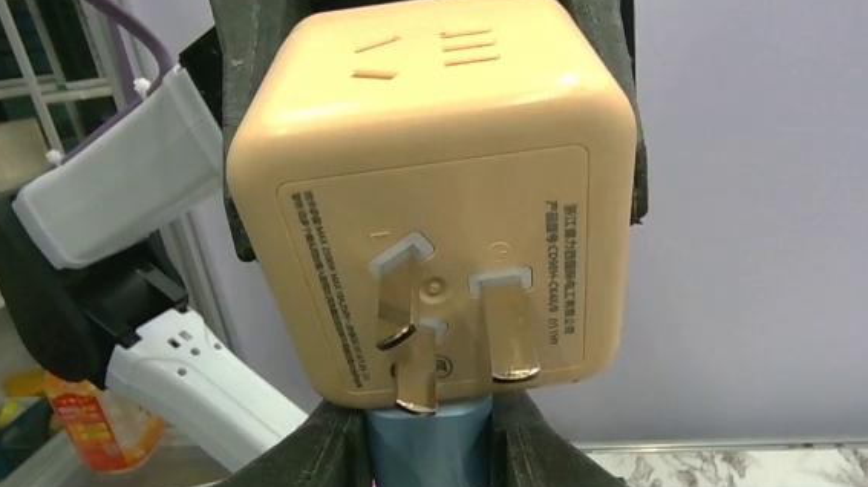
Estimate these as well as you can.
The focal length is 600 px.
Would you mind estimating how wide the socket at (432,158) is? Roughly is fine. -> 5 cm
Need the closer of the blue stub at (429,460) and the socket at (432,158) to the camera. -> The socket
